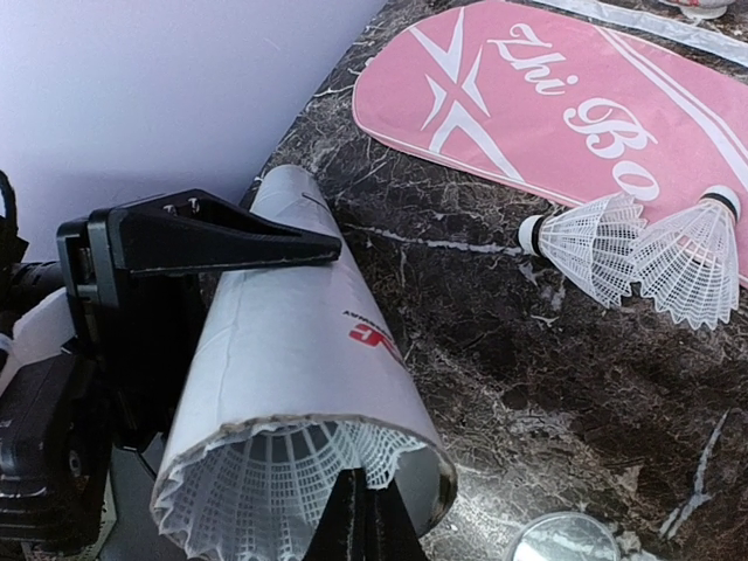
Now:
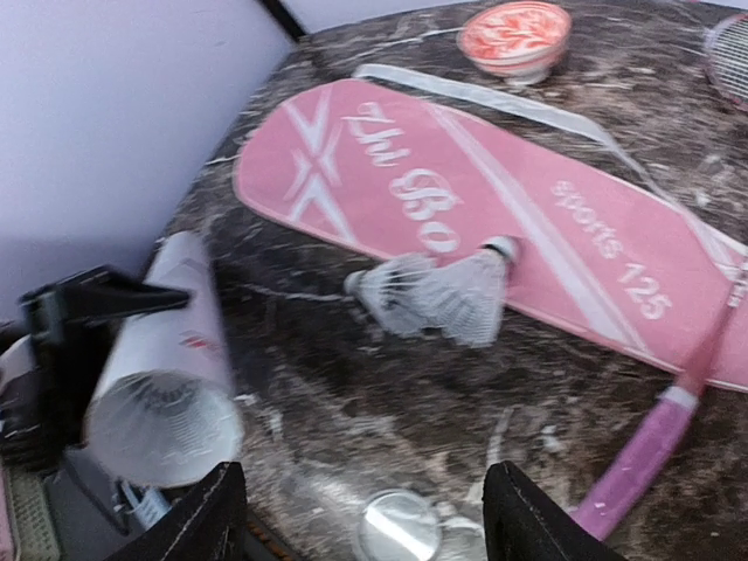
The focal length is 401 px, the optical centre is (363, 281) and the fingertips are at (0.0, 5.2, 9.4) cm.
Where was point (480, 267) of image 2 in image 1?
[720, 221]
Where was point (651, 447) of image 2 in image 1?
out of view
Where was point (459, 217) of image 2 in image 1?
[659, 159]
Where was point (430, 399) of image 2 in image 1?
[626, 392]
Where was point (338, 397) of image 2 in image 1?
[497, 381]
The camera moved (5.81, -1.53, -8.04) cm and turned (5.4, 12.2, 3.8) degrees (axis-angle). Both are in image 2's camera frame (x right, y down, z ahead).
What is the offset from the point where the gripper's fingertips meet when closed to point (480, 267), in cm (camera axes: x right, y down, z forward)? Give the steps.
Match in image 1: (720, 221)
Lens distortion: too large to triangulate
Depth by eye ≈ 25.8 cm
Right of the camera ≈ 7.8 cm
Down from the camera ≈ -1.0 cm
Offset = (right, down, depth) − fingertips = (7.8, -1.0, 25.8) − (0.0, 5.2, 9.4) = (7.8, -6.2, 16.4) cm
Would the fingertips close on that exact spot? no
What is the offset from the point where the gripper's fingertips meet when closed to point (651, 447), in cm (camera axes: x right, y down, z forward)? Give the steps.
Match in image 1: out of view, so can't triangulate
Depth by eye ≈ 17.1 cm
Right of the camera ≈ 16.1 cm
Down from the camera ≈ 9.2 cm
Offset = (right, down, depth) − fingertips = (16.1, 9.2, 17.1) − (0.0, 5.2, 9.4) = (16.1, 4.0, 7.7) cm
Would the fingertips close on that exact spot? no
